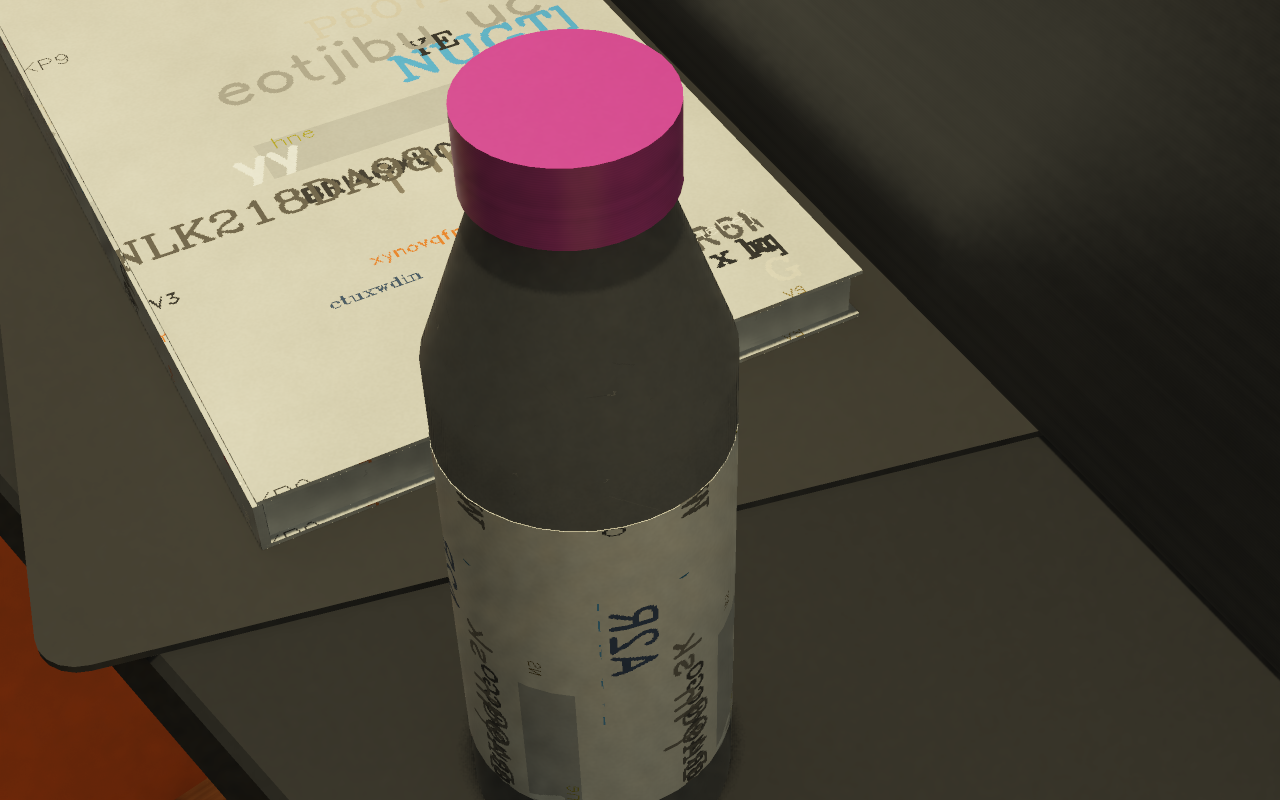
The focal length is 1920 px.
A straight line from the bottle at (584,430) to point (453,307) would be 24 millimeters long.
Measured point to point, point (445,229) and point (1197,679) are 185 millimeters apart.
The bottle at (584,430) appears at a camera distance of 255 millimeters.
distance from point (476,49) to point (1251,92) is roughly 223 millimeters
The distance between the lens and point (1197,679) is 351 millimeters.
